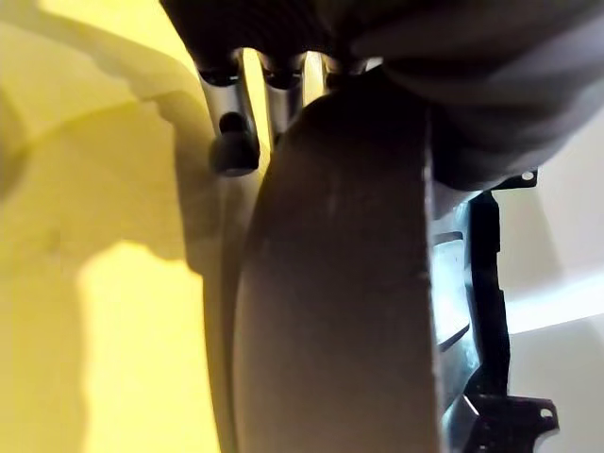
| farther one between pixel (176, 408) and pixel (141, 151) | pixel (141, 151) |
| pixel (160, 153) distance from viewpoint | 8.8 centimeters |
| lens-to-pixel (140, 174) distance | 7.0 centimeters |
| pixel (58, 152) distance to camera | 7.8 centimeters |
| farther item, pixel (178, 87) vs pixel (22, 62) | pixel (178, 87) |
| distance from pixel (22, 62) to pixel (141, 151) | 3.3 centimeters |
